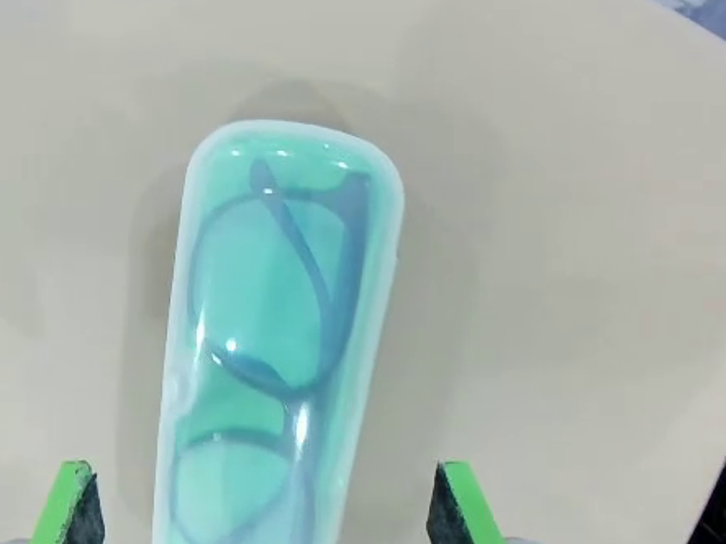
Tell me the distance from the viewpoint to the spot at pixel (546, 100). [cm] 18.6
What is the distance between the camera and the mint green case seen at (277, 412)? [cm] 18.1
When you look at this photo, can you tell me which of the two, the spot at pixel (520, 238) or the spot at pixel (621, 513), is positioned farther away from the camera that took it? spot at pixel (621, 513)
Quick one: depth of the spot at pixel (366, 505)? [cm] 20.3
